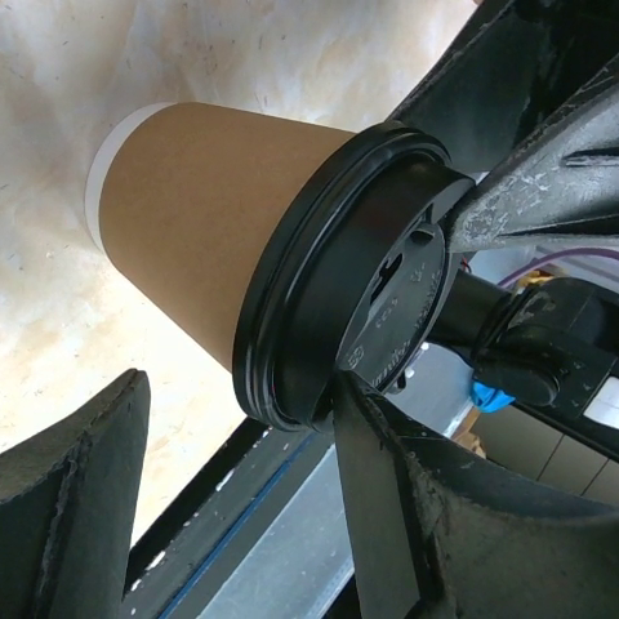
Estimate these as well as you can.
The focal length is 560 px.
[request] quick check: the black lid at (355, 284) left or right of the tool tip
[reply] Pretty sure it's right.
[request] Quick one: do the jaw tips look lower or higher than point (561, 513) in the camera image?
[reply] The jaw tips are higher in the camera image.
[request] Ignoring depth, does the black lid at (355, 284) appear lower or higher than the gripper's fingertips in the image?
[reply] In the image, the black lid at (355, 284) appears higher than the gripper's fingertips.
